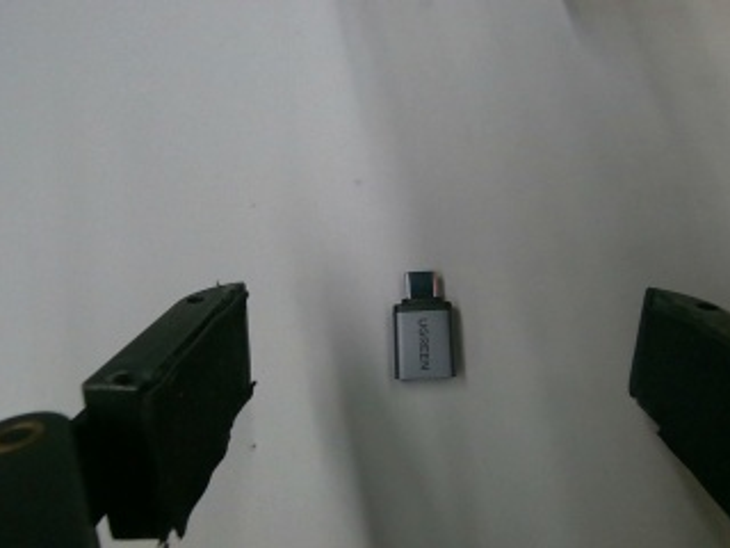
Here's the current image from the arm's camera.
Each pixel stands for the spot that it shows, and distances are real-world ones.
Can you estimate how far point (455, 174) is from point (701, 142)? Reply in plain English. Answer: About 7 cm, straight-line.
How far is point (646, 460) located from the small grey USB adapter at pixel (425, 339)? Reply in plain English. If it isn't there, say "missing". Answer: They're about 6 cm apart.
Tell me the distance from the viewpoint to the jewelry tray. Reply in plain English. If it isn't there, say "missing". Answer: missing
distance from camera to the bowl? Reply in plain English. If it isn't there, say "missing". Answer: missing
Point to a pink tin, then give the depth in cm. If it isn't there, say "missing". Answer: missing
